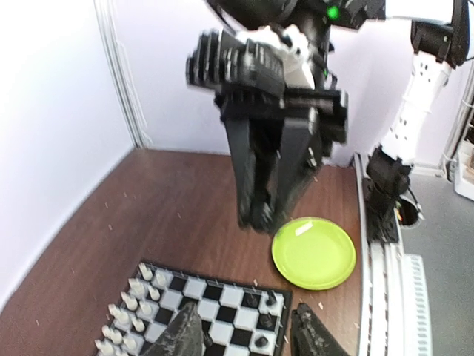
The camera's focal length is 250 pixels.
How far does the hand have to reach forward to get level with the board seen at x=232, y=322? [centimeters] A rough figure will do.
Counting only the direction the gripper points, the board seen at x=232, y=322 is ahead of the jaw tips by 16 cm.
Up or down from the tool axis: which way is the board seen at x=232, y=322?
To aim directly at the board seen at x=232, y=322, the end effector must shift, in its own frame, down.
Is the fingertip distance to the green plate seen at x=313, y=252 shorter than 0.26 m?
No.
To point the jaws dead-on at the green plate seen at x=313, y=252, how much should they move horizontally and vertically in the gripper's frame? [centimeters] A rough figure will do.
The in-plane displacement from the gripper axis to the green plate seen at x=313, y=252 amounts to 12 cm right and 20 cm down.
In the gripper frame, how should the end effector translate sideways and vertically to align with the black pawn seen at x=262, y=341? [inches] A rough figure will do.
The in-plane displacement from the gripper axis to the black pawn seen at x=262, y=341 amounts to 1 in right and 10 in down.
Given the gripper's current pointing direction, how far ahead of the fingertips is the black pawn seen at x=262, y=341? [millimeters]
The black pawn seen at x=262, y=341 lies ahead of the gripper tips, along the gripper axis, by 127 mm.
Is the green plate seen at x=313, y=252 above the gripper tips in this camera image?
Yes.
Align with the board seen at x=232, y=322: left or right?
From the hand's current position, the board seen at x=232, y=322 is to the left.
